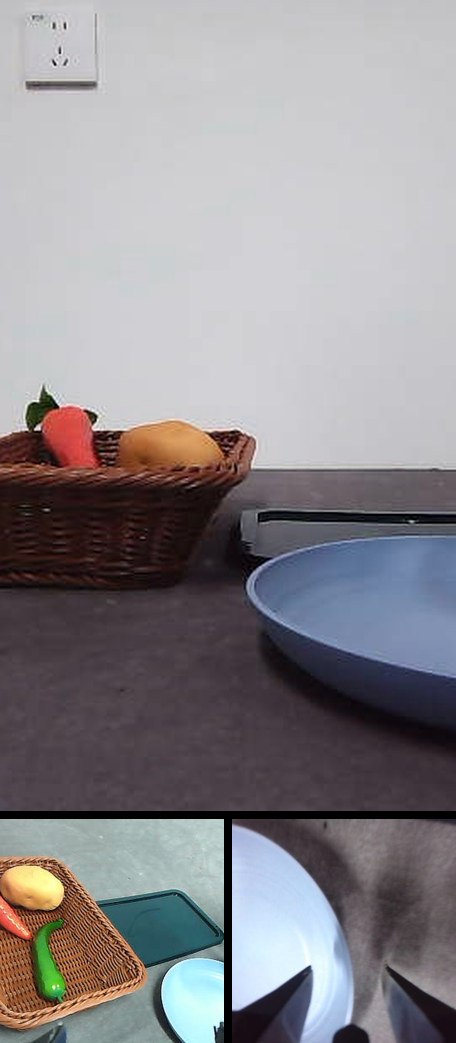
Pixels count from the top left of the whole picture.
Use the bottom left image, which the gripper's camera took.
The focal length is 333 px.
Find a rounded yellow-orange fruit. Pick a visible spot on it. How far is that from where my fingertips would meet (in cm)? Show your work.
Where the fingertips would meet: pixel (141, 1034), depth: about 13.3 cm
Rounded yellow-orange fruit: pixel (32, 886), depth: about 48.5 cm
Ahead = object depth - fingertip depth = 48.5 - 13.3 = 35.2 cm
Right of the fingertips: about -15.8 cm
Down from the fingertips: about -14.3 cm
Total distance = sqrt(ahead^2 + right^2 + down^2) = sqrt(35.2^2 + (-15.8)^2 + (-14.3)^2) = 41.1 cm
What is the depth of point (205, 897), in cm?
74.6
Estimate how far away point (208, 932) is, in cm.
65.4
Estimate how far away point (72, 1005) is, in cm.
36.7
